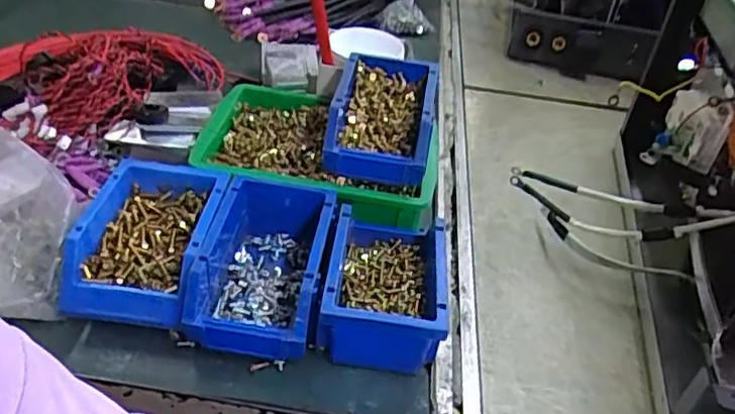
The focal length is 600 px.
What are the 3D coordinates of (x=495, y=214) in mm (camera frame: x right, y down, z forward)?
(158, 9, 741)

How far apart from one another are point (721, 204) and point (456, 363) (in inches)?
12.94

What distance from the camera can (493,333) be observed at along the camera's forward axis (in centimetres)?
58.5

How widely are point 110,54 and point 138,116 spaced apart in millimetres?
108

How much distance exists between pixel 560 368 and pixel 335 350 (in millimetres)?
216

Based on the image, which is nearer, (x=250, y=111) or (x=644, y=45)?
(x=250, y=111)

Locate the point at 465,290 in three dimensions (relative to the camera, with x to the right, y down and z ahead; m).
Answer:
(0.104, 0.088, 0.630)

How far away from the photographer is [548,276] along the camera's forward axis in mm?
665

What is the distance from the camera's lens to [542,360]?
1.831ft

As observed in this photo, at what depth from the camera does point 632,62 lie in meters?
1.087

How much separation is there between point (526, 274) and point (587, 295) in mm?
67

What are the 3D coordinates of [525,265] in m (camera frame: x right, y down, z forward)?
(0.179, 0.066, 0.677)

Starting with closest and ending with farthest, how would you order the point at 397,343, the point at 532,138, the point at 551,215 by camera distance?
1. the point at 397,343
2. the point at 551,215
3. the point at 532,138

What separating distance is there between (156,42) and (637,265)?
0.692m

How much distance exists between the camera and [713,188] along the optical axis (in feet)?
2.014

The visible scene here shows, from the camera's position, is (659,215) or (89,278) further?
(659,215)

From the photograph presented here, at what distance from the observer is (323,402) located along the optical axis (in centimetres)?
48.0

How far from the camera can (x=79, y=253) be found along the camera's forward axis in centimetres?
49.2

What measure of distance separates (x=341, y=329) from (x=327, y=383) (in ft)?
0.174

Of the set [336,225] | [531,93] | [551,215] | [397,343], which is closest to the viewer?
[397,343]

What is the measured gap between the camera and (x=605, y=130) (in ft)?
3.078

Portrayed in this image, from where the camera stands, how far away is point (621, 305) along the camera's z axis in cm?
63.5

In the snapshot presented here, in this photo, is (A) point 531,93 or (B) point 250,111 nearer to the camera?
(B) point 250,111
